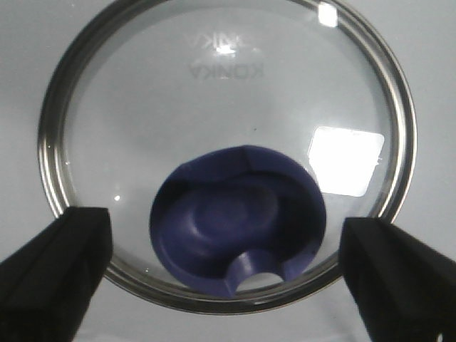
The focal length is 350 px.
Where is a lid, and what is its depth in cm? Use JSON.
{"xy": [165, 83], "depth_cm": 16.2}
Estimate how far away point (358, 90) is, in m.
0.167
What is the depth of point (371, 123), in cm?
17.3
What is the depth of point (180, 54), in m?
0.158
